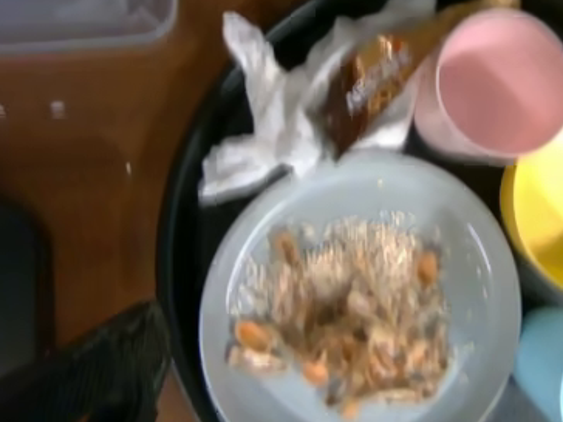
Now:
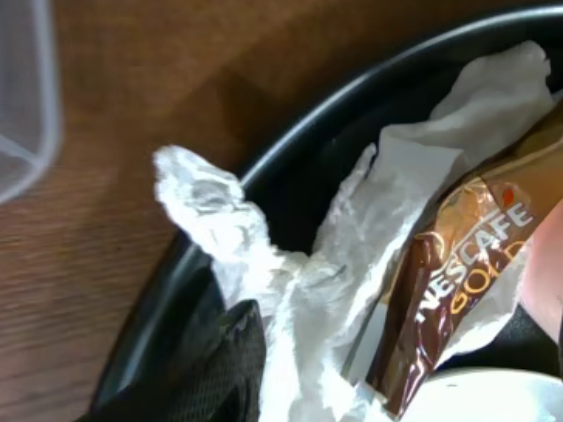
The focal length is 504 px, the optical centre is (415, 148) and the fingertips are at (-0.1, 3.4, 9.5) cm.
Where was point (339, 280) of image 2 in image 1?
[307, 78]
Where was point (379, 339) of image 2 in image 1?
[324, 102]
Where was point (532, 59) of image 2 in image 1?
out of view
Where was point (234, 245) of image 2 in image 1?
[256, 58]
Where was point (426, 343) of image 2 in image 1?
[354, 120]
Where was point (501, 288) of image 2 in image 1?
[400, 106]
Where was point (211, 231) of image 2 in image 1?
[245, 51]
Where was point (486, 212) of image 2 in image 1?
[387, 53]
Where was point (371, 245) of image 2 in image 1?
[325, 61]
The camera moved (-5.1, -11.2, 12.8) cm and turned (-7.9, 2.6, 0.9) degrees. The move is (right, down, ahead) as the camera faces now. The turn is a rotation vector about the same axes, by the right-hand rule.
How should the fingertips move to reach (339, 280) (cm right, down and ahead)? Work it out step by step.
Same point in image 1: (307, 78)
Lens distortion: small
Corrected for the turn = (307, 78) rotated by (7.9, -2.6, -0.9) degrees = (278, 6)
Disparity in y = 6 − 280 = -274 px
Pixels from centre = 6 − 148 = -142 px
Depth = (focal length × move down − pixels from centre × move ahead) / disparity = (504 × (-11.2) − (-142) × 12.8) / (-274) = (-5644.8 − (-1817.6)) / (-274) = -3827.2 / (-274) = 14.0 cm
Right of the camera = (x − centre x) × depth / focal length = (339 − 415) × 14.0 / 504 = -2.1 cm
Down from the camera = (y − centre y) × depth / focal length = (280 − 148) × 14.0 / 504 = 3.7 cm
Offset = (right, down, depth) − fingertips = (-2.1, 3.7, 14.0) − (-0.1, 3.4, 9.5) = (-2.0, 0.3, 4.5) cm
If I closed now, would that point be between the fingertips? no
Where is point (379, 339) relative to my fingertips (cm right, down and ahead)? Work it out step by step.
Same point in image 1: (324, 102)
Lens distortion: small
Corrected for the turn = (324, 102) rotated by (7.9, -2.6, -0.9) degrees = (297, 31)
Disparity in y = 31 − 339 = -308 px
Pixels from centre = 31 − 148 = -117 px
Depth = (focal length × move down − pixels from centre × move ahead) / disparity = (504 × (-11.2) − (-117) × 12.8) / (-308) = (-5644.8 − (-1497.6)) / (-308) = -4147.2 / (-308) = 13.5 cm
Right of the camera = (x − centre x) × depth / focal length = (379 − 415) × 13.5 / 504 = -1.0 cm
Down from the camera = (y − centre y) × depth / focal length = (339 − 148) × 13.5 / 504 = 5.1 cm
Offset = (right, down, depth) − fingertips = (-1.0, 5.1, 13.5) − (-0.1, 3.4, 9.5) = (-0.9, 1.7, 4.0) cm
If I closed now, would that point be between the fingertips? no
